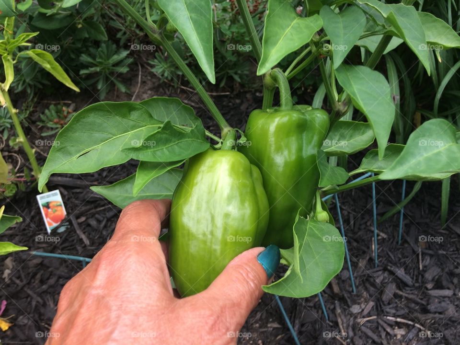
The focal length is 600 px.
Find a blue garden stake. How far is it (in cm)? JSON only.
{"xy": [344, 243], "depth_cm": 58.6}
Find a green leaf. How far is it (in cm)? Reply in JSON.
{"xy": [98, 138], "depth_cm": 41.3}
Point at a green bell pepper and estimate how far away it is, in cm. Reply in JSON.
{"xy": [286, 159], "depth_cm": 43.2}
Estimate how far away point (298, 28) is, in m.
0.348
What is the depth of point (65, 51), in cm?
65.7
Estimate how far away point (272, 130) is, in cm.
43.2
